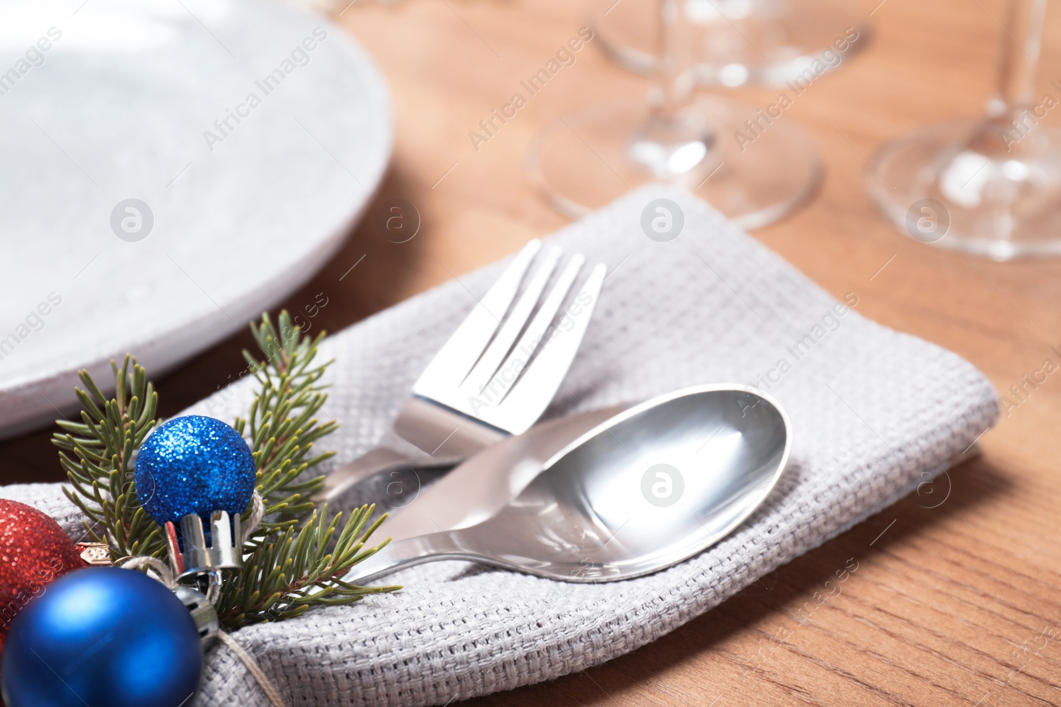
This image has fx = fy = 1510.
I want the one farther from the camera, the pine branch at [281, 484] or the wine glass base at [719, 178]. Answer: Of the pine branch at [281, 484] and the wine glass base at [719, 178], the more remote from the camera is the wine glass base.
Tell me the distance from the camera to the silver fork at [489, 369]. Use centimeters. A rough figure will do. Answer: The camera is separated from the silver fork at [489, 369] by 31 cm.
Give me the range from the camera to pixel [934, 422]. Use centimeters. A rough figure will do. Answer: Looking through the camera, pixel [934, 422] is about 30 cm away.
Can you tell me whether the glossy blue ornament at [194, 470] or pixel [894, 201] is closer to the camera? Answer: Of the glossy blue ornament at [194, 470] and pixel [894, 201], the one in front from the camera's view is the glossy blue ornament at [194, 470].
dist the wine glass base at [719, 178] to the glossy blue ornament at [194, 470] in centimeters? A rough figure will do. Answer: The estimated distance from the glossy blue ornament at [194, 470] to the wine glass base at [719, 178] is 22 cm.
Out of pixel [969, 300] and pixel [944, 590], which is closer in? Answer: Between pixel [969, 300] and pixel [944, 590], the one that comes first in depth is pixel [944, 590].
